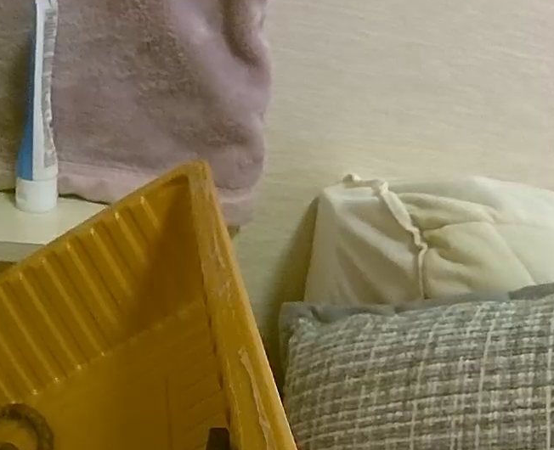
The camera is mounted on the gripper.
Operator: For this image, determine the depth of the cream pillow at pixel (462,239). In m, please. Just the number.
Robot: 0.357
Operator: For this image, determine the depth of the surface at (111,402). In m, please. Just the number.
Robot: 0.282
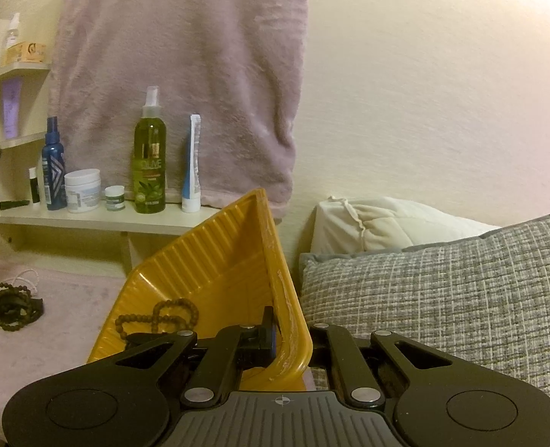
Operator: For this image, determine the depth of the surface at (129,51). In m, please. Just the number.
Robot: 0.321
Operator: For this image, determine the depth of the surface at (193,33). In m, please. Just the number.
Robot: 0.322
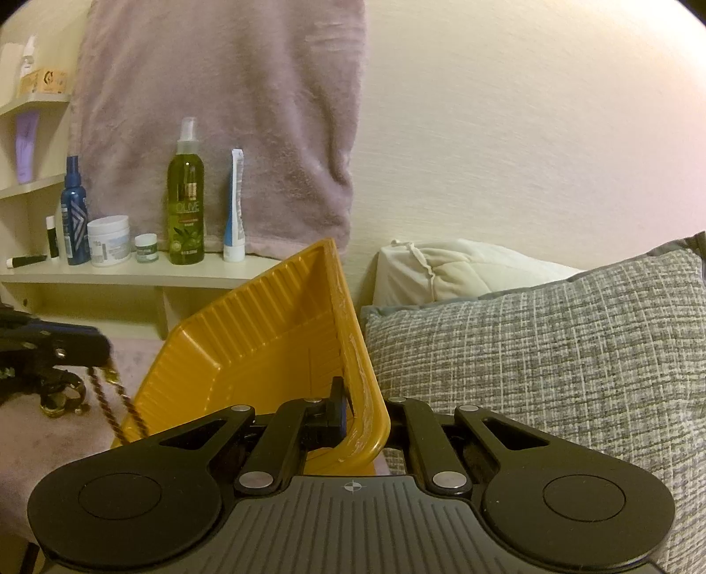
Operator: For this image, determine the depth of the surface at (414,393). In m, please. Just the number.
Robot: 0.275
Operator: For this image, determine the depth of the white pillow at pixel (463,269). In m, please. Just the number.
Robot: 0.355
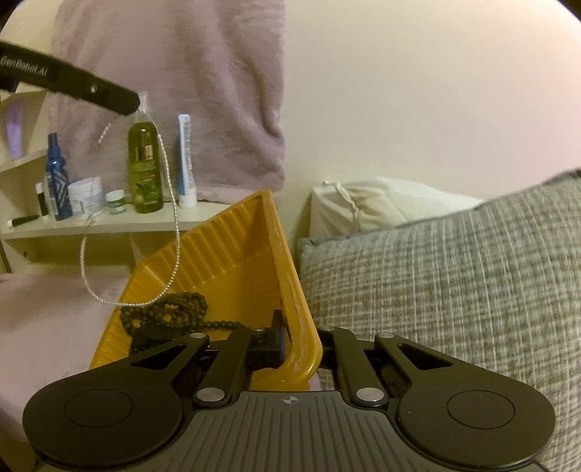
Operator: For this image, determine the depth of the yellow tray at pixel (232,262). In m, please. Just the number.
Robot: 0.317
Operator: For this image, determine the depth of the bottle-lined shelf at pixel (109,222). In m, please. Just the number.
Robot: 0.328
